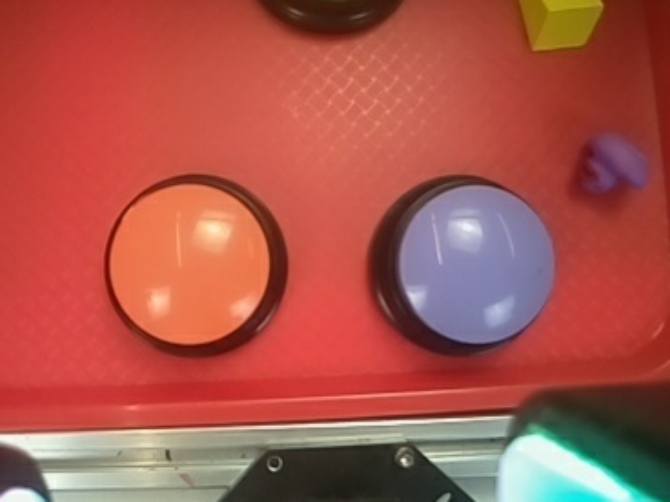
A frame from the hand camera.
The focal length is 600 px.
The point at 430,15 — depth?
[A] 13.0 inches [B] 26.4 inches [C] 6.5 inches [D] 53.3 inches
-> A
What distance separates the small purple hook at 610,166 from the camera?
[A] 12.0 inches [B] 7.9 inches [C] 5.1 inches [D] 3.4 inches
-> A
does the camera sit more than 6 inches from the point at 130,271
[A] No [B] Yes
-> B
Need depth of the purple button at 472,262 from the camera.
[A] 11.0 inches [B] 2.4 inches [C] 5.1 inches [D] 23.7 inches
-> A
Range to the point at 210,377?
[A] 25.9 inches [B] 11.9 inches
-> B
